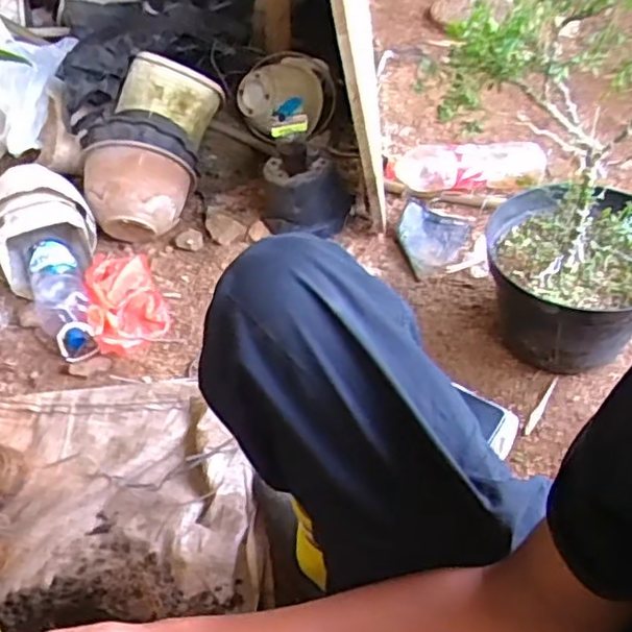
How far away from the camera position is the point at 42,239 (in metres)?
1.18

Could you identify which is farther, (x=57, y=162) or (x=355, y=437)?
(x=57, y=162)

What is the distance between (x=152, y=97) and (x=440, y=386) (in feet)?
3.32

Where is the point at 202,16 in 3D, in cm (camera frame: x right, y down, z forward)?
(-27.0, -71.5, 158.2)

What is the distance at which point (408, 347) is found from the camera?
19.90 inches

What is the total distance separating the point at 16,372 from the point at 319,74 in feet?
2.97

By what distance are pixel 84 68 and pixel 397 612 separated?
1237 mm

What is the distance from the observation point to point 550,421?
97.4 centimetres

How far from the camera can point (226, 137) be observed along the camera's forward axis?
58.33 inches

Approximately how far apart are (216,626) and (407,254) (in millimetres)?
838

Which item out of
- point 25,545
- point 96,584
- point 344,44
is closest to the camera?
point 96,584

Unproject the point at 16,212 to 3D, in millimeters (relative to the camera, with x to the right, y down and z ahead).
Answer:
(-526, -182, 1162)

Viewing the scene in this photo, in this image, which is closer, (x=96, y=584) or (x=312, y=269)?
(x=312, y=269)

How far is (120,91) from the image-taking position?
4.264ft

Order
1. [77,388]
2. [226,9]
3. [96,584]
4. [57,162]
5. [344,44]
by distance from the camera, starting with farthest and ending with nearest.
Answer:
[226,9]
[57,162]
[77,388]
[344,44]
[96,584]

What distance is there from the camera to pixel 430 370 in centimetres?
50.8

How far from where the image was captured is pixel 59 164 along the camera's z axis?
4.521ft

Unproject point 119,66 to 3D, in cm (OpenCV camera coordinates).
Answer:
(-38.2, -48.5, 128.8)

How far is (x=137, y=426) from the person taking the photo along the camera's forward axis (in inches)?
40.11

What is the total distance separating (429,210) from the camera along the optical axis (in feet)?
4.19

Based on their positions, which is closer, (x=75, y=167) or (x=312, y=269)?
(x=312, y=269)

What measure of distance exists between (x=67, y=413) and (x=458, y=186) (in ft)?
2.73

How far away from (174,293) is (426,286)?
0.46 m
